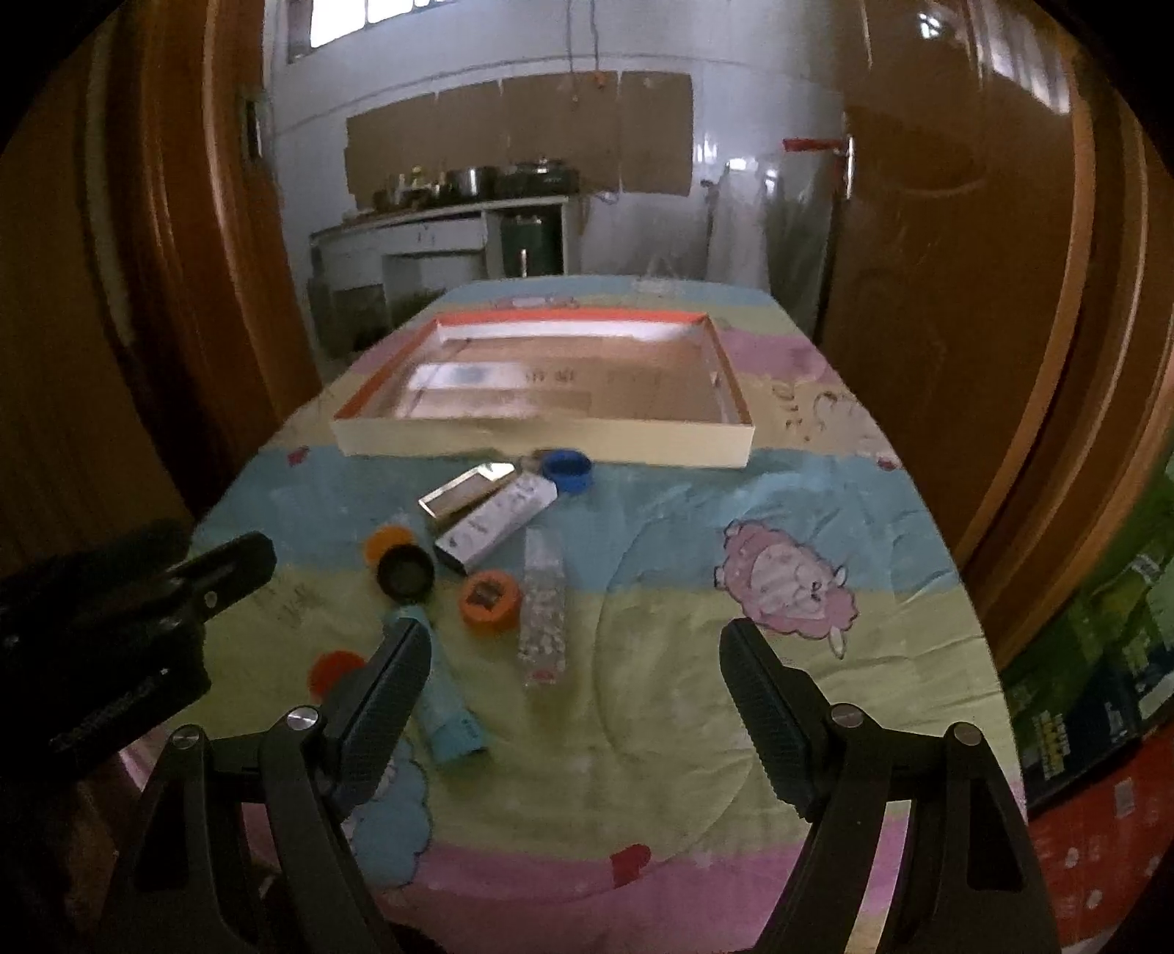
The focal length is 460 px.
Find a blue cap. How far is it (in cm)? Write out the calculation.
Location: (567, 469)
Edge pixels: (541, 471), (592, 471)
Size in pixels = 592 - 541 = 51 px
Actual size ~ 3.1 cm
Distance = focal length * actual size / size in pixels = 460 * 3.1 / 51 = 28.0 cm
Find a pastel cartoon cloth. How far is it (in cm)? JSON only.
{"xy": [771, 573], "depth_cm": 22.2}
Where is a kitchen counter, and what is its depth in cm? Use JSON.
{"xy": [441, 221], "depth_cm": 152.3}
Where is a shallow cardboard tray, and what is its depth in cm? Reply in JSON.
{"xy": [544, 437], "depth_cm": 29.0}
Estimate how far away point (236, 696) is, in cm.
16.7
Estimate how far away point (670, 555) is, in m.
0.23
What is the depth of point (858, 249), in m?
0.79
